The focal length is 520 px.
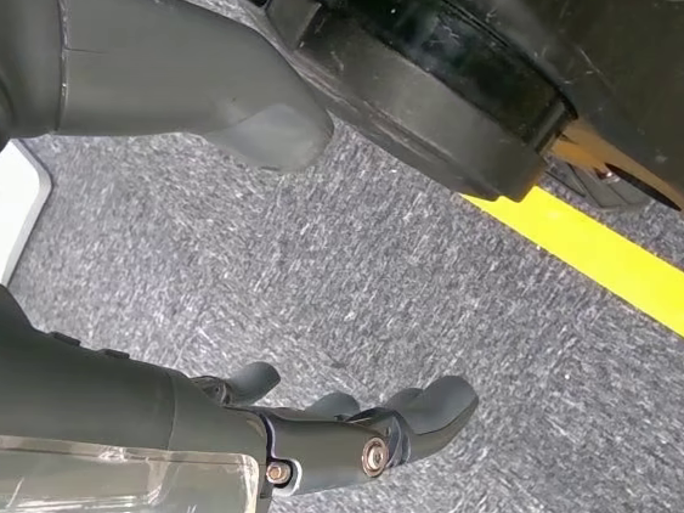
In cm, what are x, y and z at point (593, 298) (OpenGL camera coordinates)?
(29.0, -4.9, -60.6)

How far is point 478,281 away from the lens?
0.666 m

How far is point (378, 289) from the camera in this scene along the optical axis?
0.728 meters

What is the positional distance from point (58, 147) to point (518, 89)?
3.624 ft

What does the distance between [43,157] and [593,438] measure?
3.627ft

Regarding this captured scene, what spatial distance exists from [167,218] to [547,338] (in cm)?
64.0

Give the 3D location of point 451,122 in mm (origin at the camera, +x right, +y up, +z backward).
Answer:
(31, 38, -148)

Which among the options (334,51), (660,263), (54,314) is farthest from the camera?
(54,314)

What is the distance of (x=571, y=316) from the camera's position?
0.616 meters

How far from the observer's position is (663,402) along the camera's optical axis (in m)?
0.574

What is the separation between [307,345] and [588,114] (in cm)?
65.3

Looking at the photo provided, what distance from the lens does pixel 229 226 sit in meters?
0.847

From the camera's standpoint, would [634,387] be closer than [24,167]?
Yes

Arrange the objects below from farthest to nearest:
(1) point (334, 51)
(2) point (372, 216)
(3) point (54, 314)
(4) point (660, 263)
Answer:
(3) point (54, 314) → (2) point (372, 216) → (4) point (660, 263) → (1) point (334, 51)

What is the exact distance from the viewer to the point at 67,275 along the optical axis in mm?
1030

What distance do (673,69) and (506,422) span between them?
0.563 metres

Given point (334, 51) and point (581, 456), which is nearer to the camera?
point (334, 51)

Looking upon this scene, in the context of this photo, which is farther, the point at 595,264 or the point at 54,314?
the point at 54,314

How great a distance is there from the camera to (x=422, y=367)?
0.699m

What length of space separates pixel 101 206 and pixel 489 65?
3.208 ft

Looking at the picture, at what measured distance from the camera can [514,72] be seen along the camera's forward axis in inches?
5.87

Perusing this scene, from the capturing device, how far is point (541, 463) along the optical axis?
24.87 inches

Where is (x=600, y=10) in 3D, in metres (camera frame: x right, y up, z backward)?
(0.067, 0.064, -0.138)
